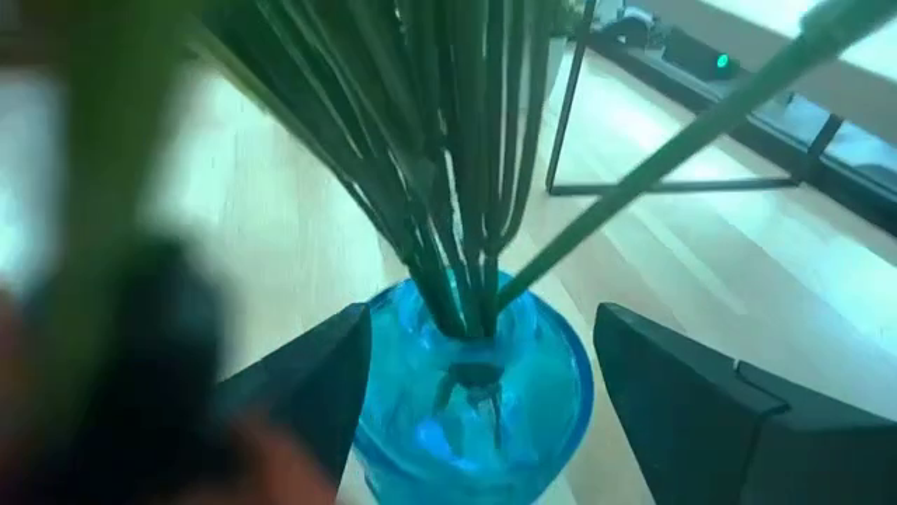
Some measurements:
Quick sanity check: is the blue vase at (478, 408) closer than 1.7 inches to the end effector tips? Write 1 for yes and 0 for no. 1
